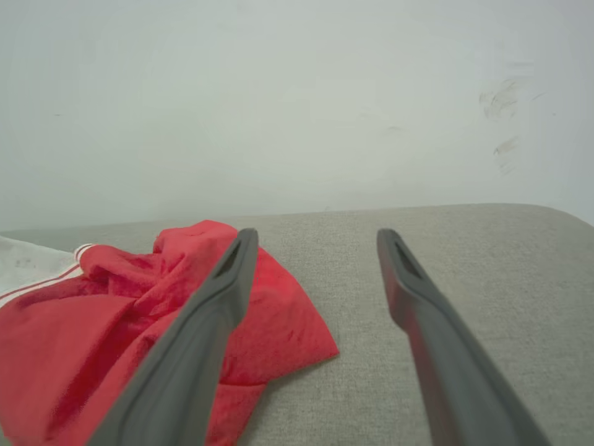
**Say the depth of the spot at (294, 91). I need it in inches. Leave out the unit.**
21.2

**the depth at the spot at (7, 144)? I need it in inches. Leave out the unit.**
25.4

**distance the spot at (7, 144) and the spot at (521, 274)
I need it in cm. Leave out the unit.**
93.3

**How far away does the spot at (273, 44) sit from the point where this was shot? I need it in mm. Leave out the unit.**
508

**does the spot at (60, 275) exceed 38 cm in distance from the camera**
no

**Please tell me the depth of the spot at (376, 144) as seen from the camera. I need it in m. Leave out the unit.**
0.566

